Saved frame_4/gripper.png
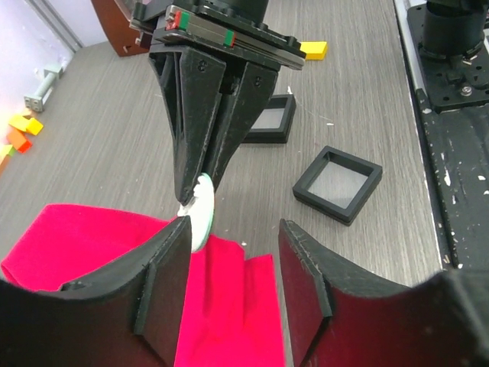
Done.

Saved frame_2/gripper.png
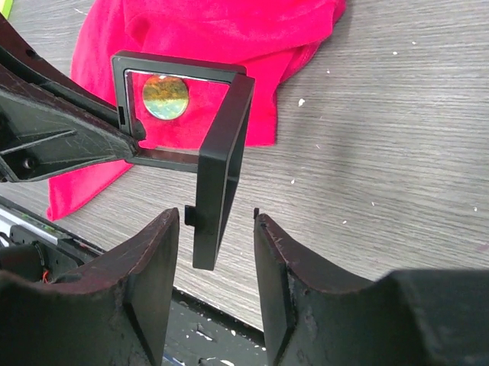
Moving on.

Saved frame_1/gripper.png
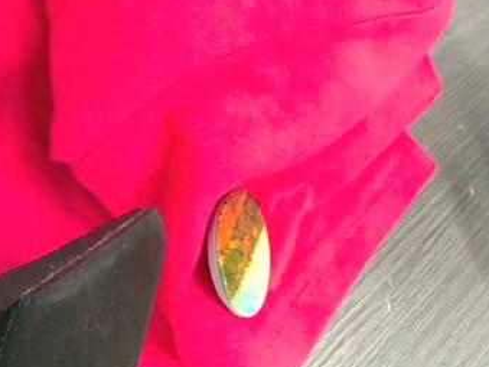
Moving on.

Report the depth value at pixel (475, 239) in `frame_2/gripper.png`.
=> The picture puts pixel (475, 239) in `frame_2/gripper.png` at a depth of 8.0in.
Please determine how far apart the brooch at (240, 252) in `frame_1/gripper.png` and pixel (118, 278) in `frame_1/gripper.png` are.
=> A straight line from the brooch at (240, 252) in `frame_1/gripper.png` to pixel (118, 278) in `frame_1/gripper.png` would be 3.4in long.
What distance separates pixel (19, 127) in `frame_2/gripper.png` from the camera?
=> The z-distance from the camera to pixel (19, 127) in `frame_2/gripper.png` is 7.3in.
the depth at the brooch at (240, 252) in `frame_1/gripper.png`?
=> The brooch at (240, 252) in `frame_1/gripper.png` has a depth from the camera of 8.3in.
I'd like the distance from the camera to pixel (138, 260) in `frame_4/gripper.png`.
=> Pixel (138, 260) in `frame_4/gripper.png` is at a depth of 3.7in.
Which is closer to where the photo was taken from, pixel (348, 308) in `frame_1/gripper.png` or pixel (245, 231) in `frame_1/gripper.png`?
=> Looking at pixel (348, 308) in `frame_1/gripper.png` and pixel (245, 231) in `frame_1/gripper.png`, what sits nearer the lens is pixel (245, 231) in `frame_1/gripper.png`.
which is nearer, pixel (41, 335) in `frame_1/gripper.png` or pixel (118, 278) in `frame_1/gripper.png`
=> Between pixel (41, 335) in `frame_1/gripper.png` and pixel (118, 278) in `frame_1/gripper.png`, the one more in the foreground is pixel (41, 335) in `frame_1/gripper.png`.
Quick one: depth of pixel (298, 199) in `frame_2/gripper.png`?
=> The z-distance from the camera to pixel (298, 199) in `frame_2/gripper.png` is 10.3in.
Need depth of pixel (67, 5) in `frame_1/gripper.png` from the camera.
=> Pixel (67, 5) in `frame_1/gripper.png` appears at a camera distance of 6.8in.
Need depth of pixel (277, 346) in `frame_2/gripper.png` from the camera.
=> From the look of it, pixel (277, 346) in `frame_2/gripper.png` is 3.3in from the camera.
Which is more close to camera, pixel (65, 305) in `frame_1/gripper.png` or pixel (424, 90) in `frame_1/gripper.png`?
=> Of pixel (65, 305) in `frame_1/gripper.png` and pixel (424, 90) in `frame_1/gripper.png`, the shallower in depth is pixel (65, 305) in `frame_1/gripper.png`.
